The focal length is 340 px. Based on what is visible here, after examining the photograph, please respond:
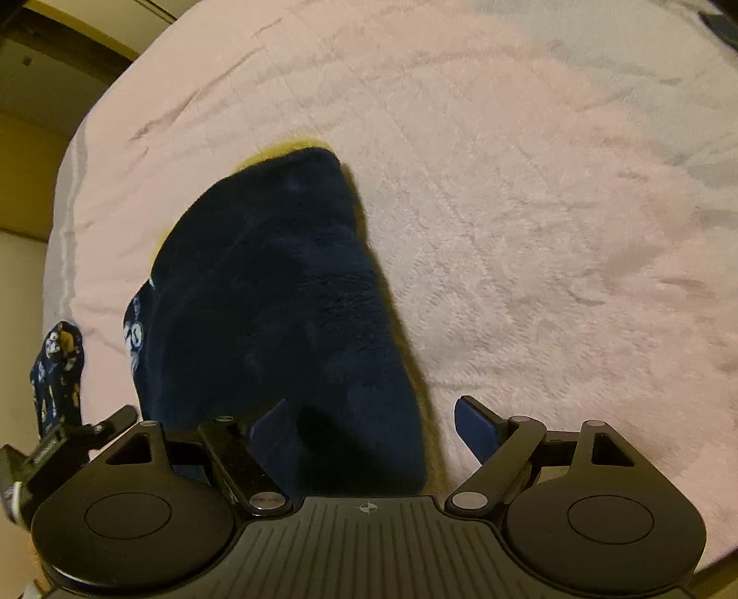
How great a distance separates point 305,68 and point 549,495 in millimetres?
418

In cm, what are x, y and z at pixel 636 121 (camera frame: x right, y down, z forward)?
(19.7, -14.8, 16.6)

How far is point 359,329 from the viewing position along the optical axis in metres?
0.182

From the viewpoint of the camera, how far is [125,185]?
1.488ft

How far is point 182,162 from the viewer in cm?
37.8

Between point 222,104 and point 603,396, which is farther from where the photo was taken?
point 222,104

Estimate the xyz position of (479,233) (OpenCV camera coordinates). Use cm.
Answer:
(7.2, -5.8, 21.2)

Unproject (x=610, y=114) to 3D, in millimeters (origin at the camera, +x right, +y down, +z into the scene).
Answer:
(179, -154, 176)

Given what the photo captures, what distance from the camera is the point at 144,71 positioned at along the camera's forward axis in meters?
0.529

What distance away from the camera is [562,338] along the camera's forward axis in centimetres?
18.2

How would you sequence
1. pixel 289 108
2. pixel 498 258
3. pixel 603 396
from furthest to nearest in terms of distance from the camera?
1. pixel 289 108
2. pixel 498 258
3. pixel 603 396

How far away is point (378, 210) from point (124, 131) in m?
0.636

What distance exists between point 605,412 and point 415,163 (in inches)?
8.25

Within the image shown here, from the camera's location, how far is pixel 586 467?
0.206 ft

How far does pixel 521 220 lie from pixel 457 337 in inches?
3.41

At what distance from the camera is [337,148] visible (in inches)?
10.51

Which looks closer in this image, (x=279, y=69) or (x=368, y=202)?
(x=368, y=202)

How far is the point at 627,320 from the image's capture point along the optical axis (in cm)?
16.5

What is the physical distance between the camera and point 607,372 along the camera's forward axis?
0.167 metres

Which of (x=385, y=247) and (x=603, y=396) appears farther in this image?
(x=385, y=247)

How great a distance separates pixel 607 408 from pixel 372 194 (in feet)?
0.706

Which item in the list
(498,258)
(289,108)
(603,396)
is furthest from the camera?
(289,108)

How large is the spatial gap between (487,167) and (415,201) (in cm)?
5.7
